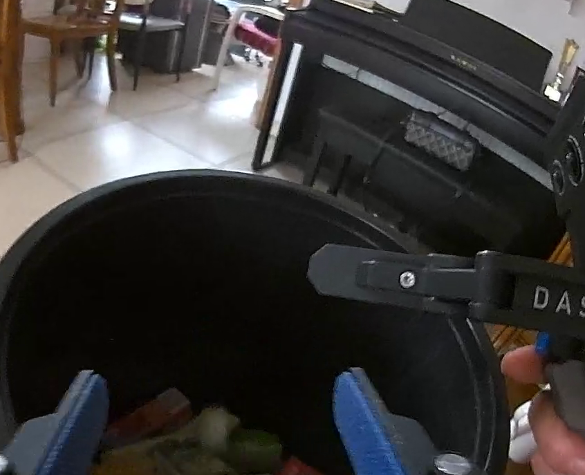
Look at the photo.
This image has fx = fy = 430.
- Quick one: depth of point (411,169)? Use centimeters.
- Close to 130.9 cm.
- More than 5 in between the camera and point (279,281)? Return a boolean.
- True
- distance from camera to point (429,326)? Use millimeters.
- Approximately 260 mm.
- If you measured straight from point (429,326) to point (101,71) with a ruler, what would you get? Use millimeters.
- My estimate is 2859 mm.
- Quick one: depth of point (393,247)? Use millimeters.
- 284 mm.
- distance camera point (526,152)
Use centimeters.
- Around 122.1 cm.
